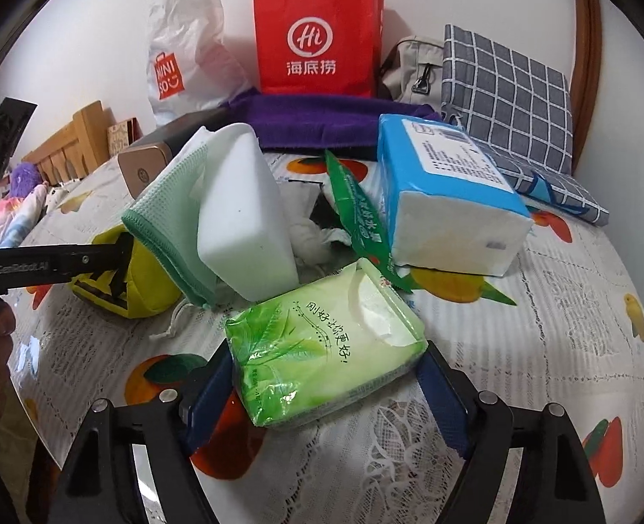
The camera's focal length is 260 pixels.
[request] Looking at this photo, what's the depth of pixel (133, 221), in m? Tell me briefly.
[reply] Somewhere near 0.083 metres.
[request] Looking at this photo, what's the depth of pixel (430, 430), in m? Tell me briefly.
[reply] Somewhere near 0.091 metres.
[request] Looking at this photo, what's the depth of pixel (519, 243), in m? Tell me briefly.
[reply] Somewhere near 0.130 metres.
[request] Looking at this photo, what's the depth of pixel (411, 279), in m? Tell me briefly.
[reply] Somewhere near 0.152 metres.
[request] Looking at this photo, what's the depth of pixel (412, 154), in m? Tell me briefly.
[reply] Somewhere near 0.152 metres.
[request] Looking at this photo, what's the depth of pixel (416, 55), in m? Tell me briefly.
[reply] Somewhere near 0.338 metres.
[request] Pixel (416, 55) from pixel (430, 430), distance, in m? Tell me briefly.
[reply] approx 0.523 metres
